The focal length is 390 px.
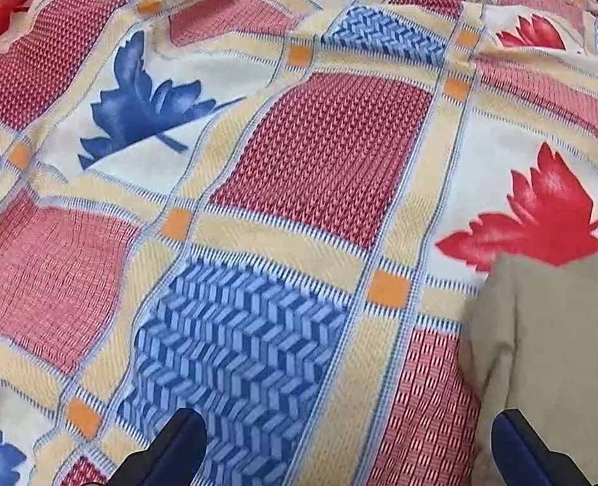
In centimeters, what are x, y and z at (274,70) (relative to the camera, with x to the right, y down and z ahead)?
(-2.2, -13.4, 28.3)

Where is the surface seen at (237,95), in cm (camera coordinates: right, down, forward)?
(-4.8, -11.2, 27.9)

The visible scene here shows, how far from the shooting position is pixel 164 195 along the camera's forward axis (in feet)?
0.72

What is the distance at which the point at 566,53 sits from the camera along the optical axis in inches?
11.18

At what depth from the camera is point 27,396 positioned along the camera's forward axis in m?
0.16

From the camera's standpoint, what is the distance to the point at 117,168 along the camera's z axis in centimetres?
23.3

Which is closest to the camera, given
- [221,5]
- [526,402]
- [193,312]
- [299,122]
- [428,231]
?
[526,402]

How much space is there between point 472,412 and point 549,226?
146 millimetres

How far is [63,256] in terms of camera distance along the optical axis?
0.671 feet

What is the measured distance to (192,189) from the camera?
0.22 meters

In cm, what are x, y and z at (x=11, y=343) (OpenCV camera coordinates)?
(-16.6, 4.7, 17.3)

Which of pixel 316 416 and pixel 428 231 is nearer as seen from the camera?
pixel 316 416

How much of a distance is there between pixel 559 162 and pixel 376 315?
194mm

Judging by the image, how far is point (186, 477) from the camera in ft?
0.29

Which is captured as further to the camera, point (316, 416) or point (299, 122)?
point (299, 122)

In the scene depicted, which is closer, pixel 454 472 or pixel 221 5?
pixel 454 472

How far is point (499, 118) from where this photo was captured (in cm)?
25.3

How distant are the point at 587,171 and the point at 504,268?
16.7 cm

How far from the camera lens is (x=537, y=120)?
24.8cm

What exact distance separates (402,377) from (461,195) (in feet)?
0.39

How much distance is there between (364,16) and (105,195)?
25.8cm

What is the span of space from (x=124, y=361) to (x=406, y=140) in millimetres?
205

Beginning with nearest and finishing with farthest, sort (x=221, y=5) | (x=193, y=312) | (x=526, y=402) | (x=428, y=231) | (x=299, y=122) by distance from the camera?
(x=526, y=402) < (x=193, y=312) < (x=428, y=231) < (x=299, y=122) < (x=221, y=5)
